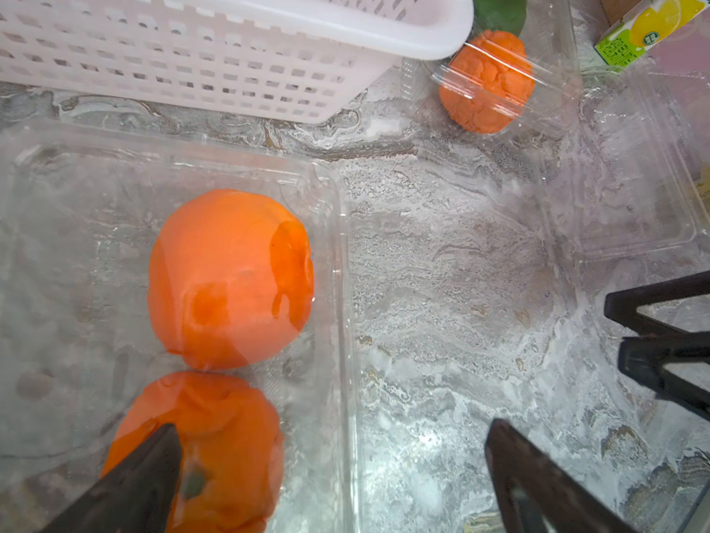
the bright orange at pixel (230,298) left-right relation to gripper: Left.
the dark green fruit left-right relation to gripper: Right.
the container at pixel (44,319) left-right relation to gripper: Left.
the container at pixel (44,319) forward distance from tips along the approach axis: 5.8 cm.
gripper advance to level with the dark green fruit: 24.5 cm.
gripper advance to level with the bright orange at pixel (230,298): 3.2 cm.
